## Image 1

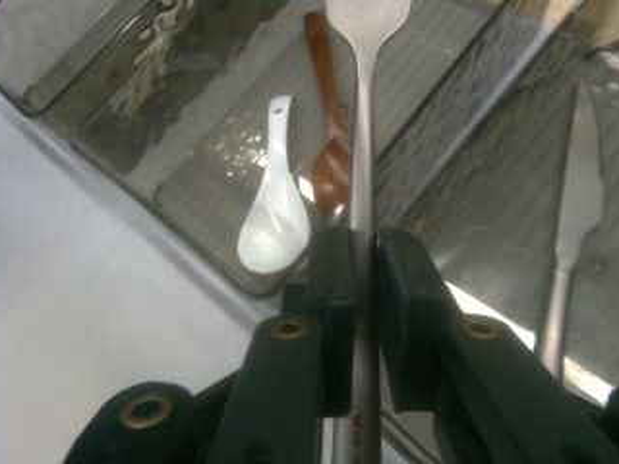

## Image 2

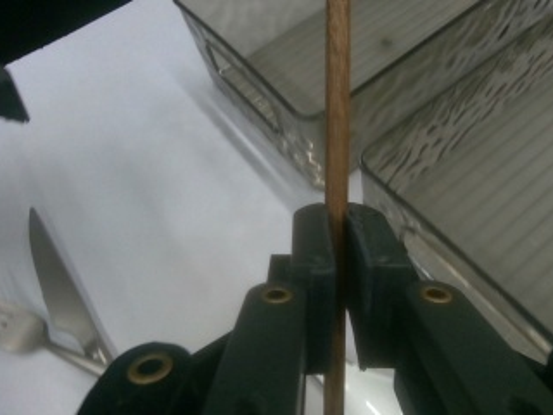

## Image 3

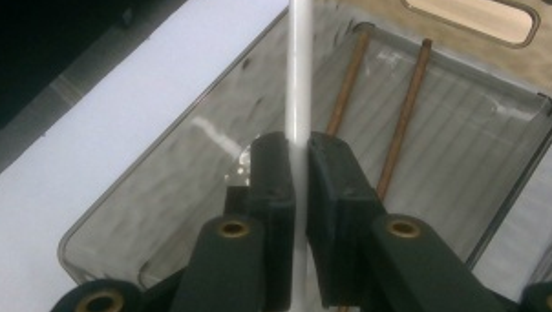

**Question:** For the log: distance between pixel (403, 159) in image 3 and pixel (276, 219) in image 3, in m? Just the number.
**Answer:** 0.203

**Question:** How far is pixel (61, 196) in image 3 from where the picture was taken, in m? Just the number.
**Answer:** 0.300

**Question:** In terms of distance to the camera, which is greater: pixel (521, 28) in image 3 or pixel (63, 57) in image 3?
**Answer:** pixel (63, 57) in image 3

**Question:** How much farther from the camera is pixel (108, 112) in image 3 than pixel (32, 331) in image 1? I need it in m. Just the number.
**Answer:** 0.044

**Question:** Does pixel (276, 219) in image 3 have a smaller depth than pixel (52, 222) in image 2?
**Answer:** Yes

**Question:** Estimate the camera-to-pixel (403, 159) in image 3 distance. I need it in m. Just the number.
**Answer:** 0.261

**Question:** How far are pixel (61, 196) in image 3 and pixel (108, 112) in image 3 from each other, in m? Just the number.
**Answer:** 0.077

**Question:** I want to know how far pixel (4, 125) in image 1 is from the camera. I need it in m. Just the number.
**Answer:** 0.367

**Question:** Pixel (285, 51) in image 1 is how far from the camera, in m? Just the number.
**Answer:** 0.318

